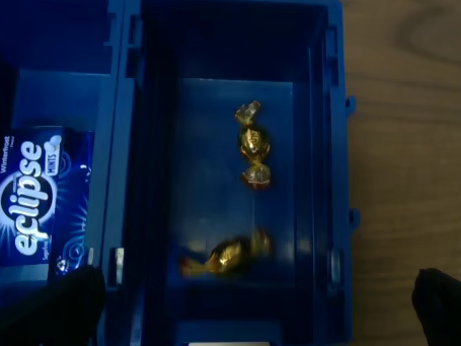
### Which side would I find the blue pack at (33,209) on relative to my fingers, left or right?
It's left for the blue pack at (33,209).

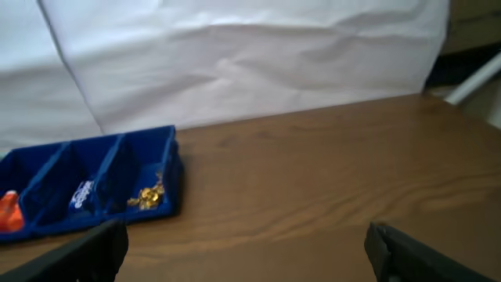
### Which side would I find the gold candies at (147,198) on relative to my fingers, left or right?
It's left for the gold candies at (147,198).

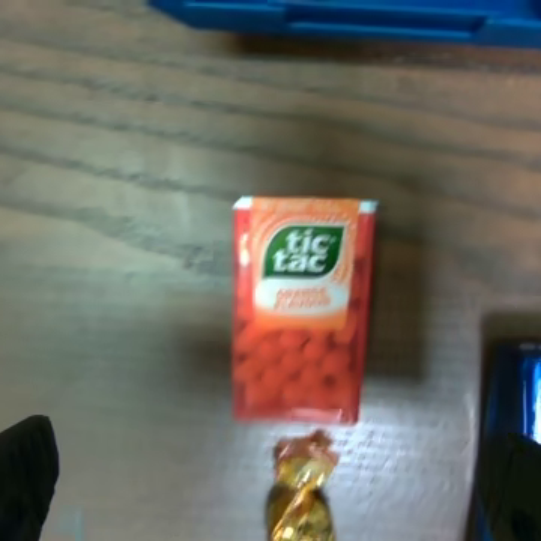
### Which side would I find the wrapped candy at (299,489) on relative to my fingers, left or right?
It's right for the wrapped candy at (299,489).

